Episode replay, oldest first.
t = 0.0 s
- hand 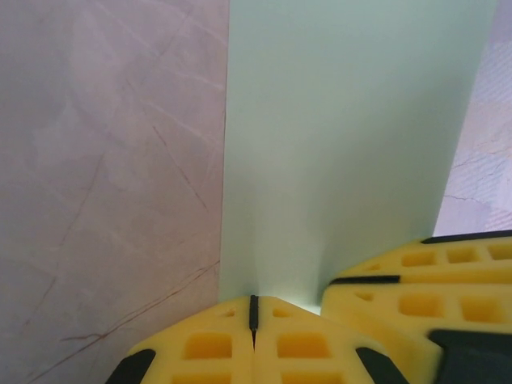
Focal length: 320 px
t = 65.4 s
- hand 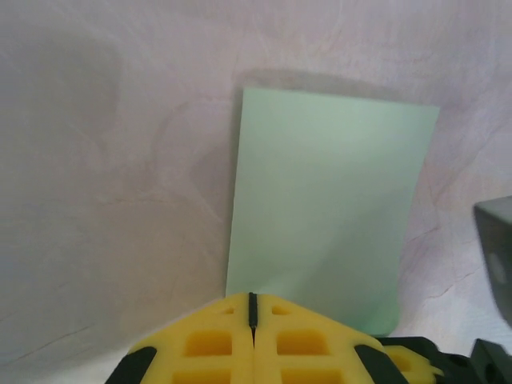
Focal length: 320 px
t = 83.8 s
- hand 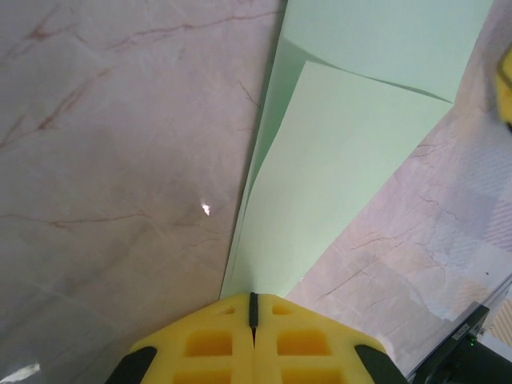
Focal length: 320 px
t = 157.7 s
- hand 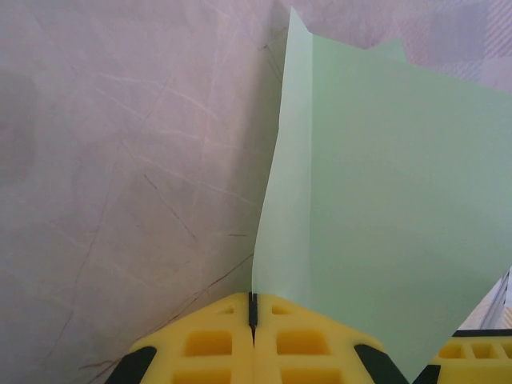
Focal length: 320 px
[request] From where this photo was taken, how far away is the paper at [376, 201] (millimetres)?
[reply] 108 mm
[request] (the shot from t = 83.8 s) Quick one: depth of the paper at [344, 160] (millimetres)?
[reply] 95 mm
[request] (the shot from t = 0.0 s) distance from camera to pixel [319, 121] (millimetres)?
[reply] 87 mm
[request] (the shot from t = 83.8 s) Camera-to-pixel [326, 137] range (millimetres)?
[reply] 86 mm
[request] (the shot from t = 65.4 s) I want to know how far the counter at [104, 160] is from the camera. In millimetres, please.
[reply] 73 mm
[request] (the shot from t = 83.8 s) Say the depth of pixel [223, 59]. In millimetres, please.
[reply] 61 mm
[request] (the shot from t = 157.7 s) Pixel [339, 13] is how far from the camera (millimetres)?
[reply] 114 mm
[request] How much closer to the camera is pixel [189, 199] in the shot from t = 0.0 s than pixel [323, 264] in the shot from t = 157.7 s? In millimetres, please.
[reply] 39 mm
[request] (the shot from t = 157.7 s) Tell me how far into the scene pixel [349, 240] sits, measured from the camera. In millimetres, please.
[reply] 107 mm
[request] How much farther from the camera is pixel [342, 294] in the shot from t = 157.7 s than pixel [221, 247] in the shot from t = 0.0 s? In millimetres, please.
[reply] 30 mm
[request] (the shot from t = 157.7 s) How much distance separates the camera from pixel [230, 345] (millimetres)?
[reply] 71 mm
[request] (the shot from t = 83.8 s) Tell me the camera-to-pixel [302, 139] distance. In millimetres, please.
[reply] 81 mm
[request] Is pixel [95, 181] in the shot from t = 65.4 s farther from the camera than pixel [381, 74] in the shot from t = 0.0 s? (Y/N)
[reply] N
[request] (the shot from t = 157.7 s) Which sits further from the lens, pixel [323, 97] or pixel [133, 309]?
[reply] pixel [323, 97]
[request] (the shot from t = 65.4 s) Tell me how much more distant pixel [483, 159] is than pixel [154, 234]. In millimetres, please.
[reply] 86 mm
